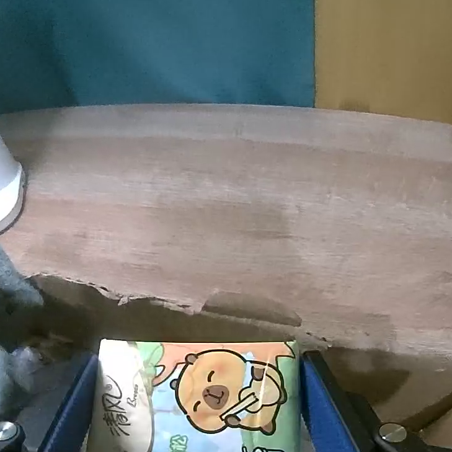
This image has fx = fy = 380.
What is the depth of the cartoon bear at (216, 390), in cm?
10.7
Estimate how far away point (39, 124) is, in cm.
42.3
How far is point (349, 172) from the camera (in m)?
0.286
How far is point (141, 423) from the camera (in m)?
0.099
